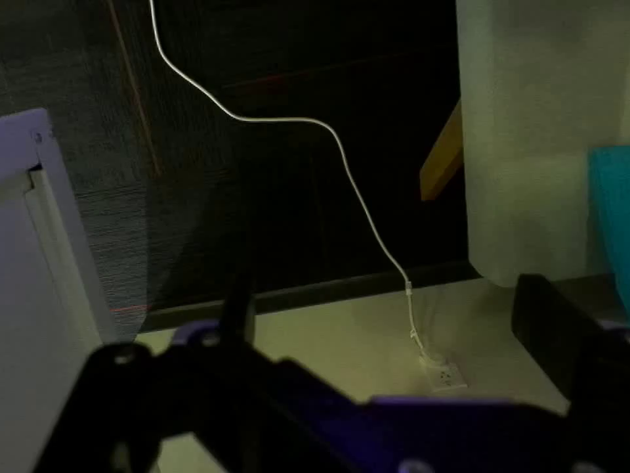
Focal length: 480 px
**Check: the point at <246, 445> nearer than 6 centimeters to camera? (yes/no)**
no

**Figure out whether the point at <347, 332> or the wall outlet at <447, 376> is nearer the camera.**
the wall outlet at <447, 376>

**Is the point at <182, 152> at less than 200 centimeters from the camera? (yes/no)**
yes

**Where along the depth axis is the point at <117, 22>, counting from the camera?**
116.4 centimeters

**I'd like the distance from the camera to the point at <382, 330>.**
121.6 centimeters

